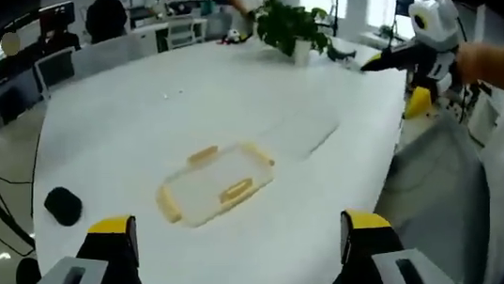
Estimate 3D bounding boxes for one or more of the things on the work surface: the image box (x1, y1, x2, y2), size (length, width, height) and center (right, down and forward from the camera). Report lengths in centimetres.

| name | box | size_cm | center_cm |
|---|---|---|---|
| clear plastic container lid | [158, 143, 274, 227] | [20.8, 12.2, 3.5] | [-5.8, 5.4, 32.0] |

